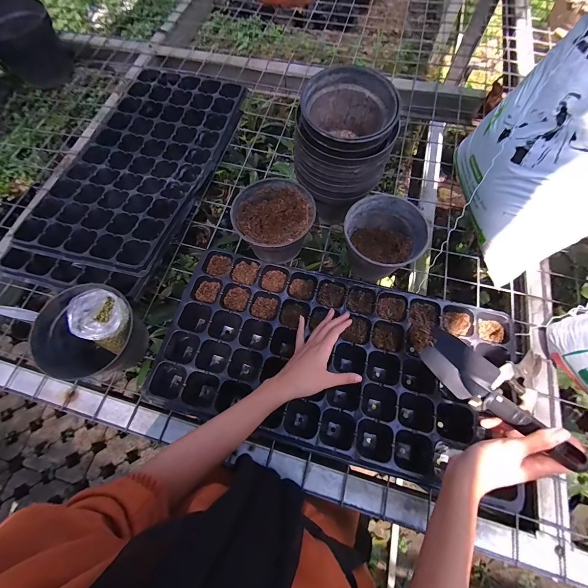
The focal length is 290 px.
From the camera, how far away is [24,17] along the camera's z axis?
2.464 feet

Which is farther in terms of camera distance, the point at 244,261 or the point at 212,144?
the point at 212,144

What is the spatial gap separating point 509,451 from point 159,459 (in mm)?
388

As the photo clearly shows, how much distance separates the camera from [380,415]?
0.442 metres

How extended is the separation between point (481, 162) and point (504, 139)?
0.142ft

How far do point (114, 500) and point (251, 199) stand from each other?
0.436 meters

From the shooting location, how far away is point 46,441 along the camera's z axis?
1.218 meters

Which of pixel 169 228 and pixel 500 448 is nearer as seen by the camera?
pixel 500 448

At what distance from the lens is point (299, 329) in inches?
17.97

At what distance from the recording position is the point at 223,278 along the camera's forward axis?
0.496 metres

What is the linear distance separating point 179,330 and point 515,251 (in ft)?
1.850

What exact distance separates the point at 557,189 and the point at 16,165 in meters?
2.738

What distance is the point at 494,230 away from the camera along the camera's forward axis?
1.541 ft

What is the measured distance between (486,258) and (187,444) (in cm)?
54.2

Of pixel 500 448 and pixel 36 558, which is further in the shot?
pixel 500 448

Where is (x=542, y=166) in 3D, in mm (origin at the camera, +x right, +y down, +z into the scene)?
(339, -174, 396)

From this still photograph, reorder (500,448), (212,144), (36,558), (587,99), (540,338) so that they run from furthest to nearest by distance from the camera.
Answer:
(212,144)
(540,338)
(587,99)
(500,448)
(36,558)

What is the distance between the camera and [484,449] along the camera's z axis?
30.8cm

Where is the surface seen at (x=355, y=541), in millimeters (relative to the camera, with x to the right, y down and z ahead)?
(81, 331, 380)

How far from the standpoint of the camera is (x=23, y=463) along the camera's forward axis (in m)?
1.169

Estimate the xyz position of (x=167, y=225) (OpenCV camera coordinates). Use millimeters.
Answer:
(-226, -122, 506)

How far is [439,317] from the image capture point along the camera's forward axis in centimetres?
46.7

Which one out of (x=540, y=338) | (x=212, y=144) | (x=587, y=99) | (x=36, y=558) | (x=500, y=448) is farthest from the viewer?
(x=212, y=144)
